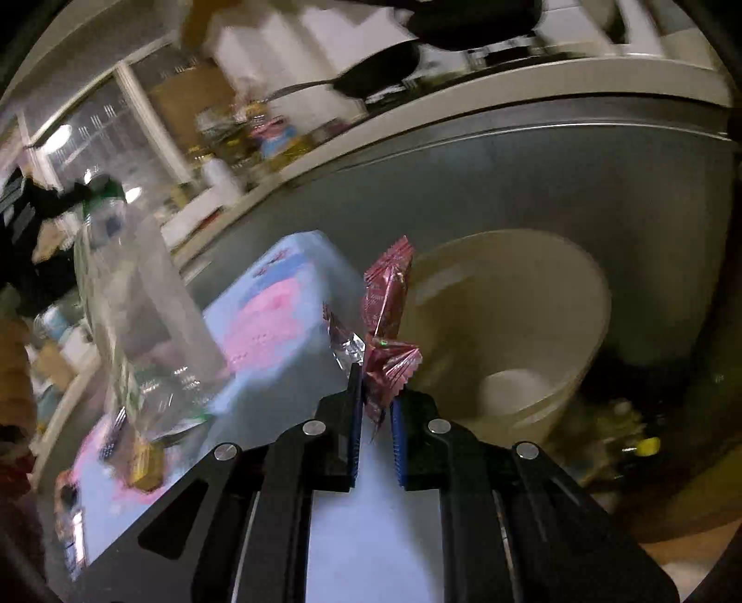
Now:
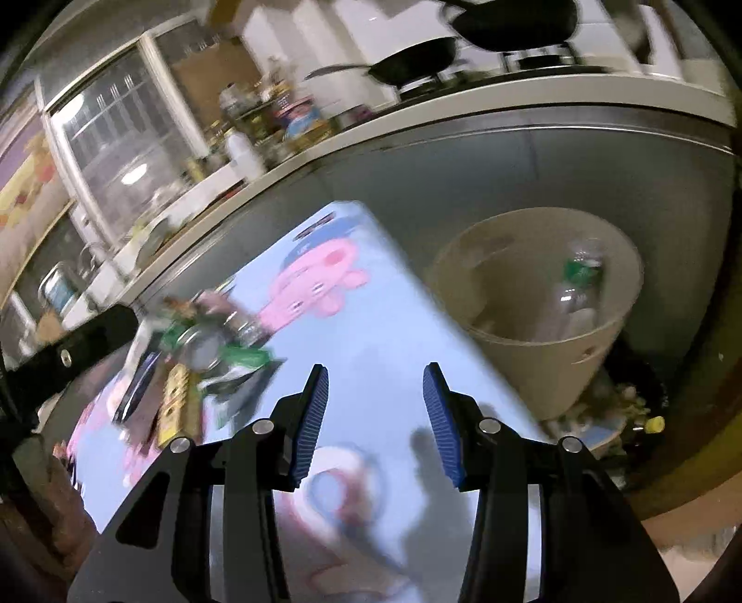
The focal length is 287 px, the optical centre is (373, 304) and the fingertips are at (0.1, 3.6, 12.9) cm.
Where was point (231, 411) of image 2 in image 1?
[183, 458]
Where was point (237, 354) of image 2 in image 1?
[185, 408]
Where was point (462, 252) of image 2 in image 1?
[411, 287]
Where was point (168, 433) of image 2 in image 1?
[137, 475]
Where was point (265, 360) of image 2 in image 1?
[206, 414]
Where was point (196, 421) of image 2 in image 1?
[159, 465]
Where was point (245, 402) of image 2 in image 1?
[192, 452]
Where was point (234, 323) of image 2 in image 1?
[184, 376]
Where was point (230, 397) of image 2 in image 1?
[182, 446]
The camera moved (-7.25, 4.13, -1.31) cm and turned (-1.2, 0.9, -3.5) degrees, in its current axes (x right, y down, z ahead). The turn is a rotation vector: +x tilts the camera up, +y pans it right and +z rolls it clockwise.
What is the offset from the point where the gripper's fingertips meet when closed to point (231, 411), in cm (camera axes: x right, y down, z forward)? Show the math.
In image 1: (183, 458)
Lens distortion: too large to triangulate
Depth: about 21.3 cm
Right of the camera: about -12.2 cm
Down from the camera: about 9.2 cm
Offset = (right, down, depth) - fingertips = (-12.2, 9.2, 21.3) - (0.1, 3.6, 12.9) = (-12.3, 5.6, 8.4) cm
Between the fingers? no
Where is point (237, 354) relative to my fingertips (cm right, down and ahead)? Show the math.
In image 1: (185, 408)
Lens distortion: too large to triangulate
Depth: about 25.8 cm
Right of the camera: about -13.4 cm
Down from the camera: about 4.9 cm
Offset = (right, down, depth) - fingertips = (-13.4, 4.9, 25.8) - (0.1, 3.6, 12.9) = (-13.5, 1.3, 12.9) cm
Between the fingers? no
